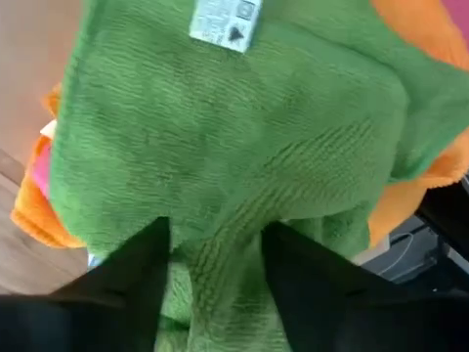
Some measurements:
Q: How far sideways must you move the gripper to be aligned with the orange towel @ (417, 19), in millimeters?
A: 85 mm right to line up with the orange towel @ (417, 19).
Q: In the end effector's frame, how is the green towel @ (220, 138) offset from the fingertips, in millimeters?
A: The TCP reaches the green towel @ (220, 138) after a tool-frame translation of 1 mm right, 30 mm up and 17 mm forward.
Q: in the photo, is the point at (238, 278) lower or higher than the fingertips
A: The point at (238, 278) is lower in the photo.
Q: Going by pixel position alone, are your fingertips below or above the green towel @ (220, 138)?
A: The fingertips appear below the green towel @ (220, 138) in the picture.
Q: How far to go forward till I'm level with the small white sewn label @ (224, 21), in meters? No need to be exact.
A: Around 0.03 m to go.
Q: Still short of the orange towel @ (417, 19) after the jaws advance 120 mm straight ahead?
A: No.
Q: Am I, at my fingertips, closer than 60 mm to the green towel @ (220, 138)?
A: Yes.
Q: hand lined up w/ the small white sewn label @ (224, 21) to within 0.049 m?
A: No.
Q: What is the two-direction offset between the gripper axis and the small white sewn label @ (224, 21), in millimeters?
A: To center the small white sewn label @ (224, 21) on the tool axis, the gripper moves 2 mm right and 70 mm up.
